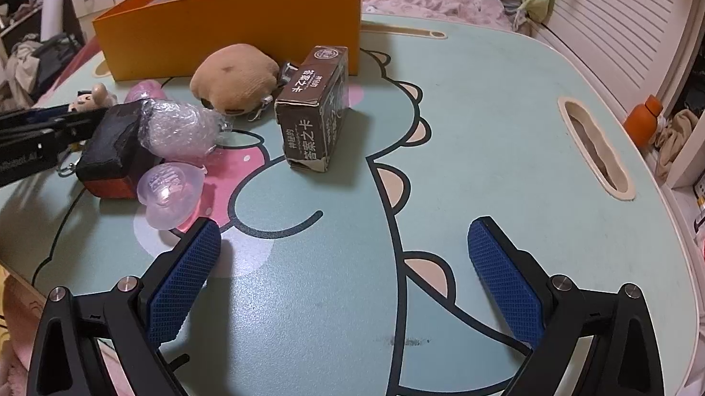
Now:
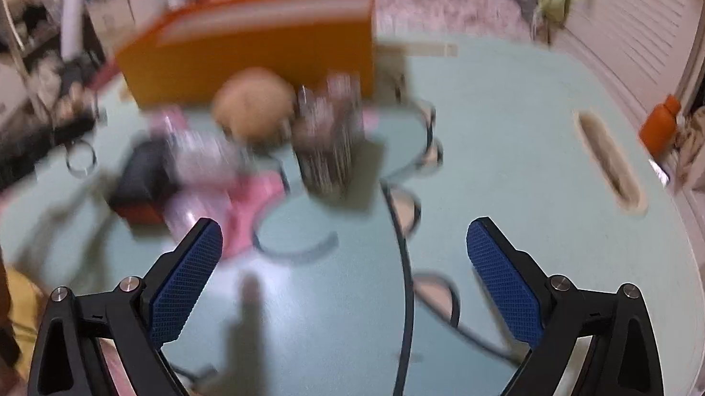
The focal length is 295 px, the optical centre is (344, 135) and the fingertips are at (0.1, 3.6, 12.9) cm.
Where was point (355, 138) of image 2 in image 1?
[340, 112]
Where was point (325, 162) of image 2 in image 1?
[311, 136]
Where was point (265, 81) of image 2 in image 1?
[248, 53]
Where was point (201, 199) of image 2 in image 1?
[177, 173]
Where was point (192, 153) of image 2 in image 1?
[168, 125]
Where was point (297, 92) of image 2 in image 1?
[281, 69]
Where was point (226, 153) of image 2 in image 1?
[204, 125]
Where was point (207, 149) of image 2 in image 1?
[185, 121]
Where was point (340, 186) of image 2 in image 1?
[325, 161]
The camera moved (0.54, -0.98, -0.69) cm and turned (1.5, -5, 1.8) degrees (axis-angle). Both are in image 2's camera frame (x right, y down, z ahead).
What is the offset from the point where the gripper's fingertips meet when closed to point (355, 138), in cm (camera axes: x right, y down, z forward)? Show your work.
Same point in image 1: (340, 112)
Lens distortion: small
Without the rotation = (340, 112) rotated by (-1.5, 5, -1.8) degrees = (365, 119)
Shift in y = 119 - 138 = -19 px
Pixels from centre = 119 - 135 = -16 px
Depth = (focal length · move down - pixels from centre · move ahead) / shift = (295 · (-0.98) - (-16) · (-0.69)) / (-19) = (-289.1 - 11.04) / (-19) = -300.14 / (-19) = 15.8 cm
Right of the camera = (x - centre x) · depth / focal length = (355 - 344) · 15.8 / 295 = 0.6 cm
Down from the camera = (y - centre y) · depth / focal length = (138 - 135) · 15.8 / 295 = 0.2 cm
Offset = (right, down, depth) - fingertips = (0.6, 0.2, 15.8) - (0.1, 3.6, 12.9) = (0.5, -3.4, 2.9) cm
Would the fingertips close on that exact spot? no
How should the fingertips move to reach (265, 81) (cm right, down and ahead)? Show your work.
Same point in image 1: (248, 53)
Lens distortion: too large to triangulate
Depth ≈ 18.5 cm
Right of the camera ≈ -5.1 cm
Down from the camera ≈ -3.5 cm
Offset = (right, down, depth) - fingertips = (-5.1, -3.5, 18.5) - (0.1, 3.6, 12.9) = (-5.2, -7.1, 5.6) cm
Would the fingertips close on that exact spot? no
